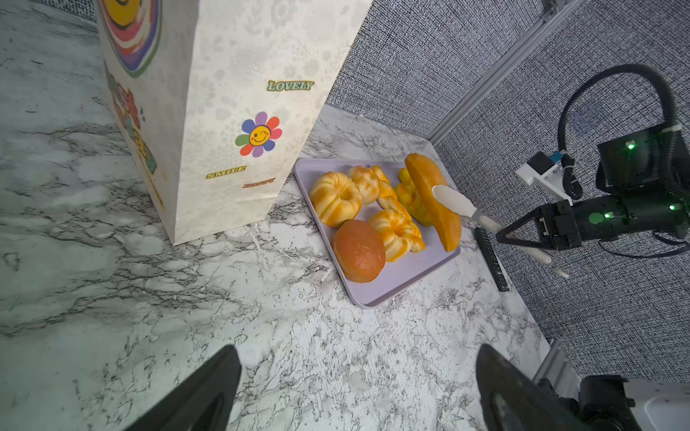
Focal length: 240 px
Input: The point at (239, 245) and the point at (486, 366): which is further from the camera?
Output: The point at (239, 245) lies farther out.
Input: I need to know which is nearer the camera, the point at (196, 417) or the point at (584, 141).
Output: I'd say the point at (196, 417).
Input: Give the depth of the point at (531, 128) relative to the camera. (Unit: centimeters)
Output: Maybe 71.2 centimetres.
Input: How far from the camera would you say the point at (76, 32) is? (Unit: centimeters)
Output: Maybe 31.4 centimetres.
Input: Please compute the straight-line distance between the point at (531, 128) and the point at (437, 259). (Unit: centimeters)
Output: approx 51.4 centimetres
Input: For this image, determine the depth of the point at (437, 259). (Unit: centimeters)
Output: Close to 53.4 centimetres.
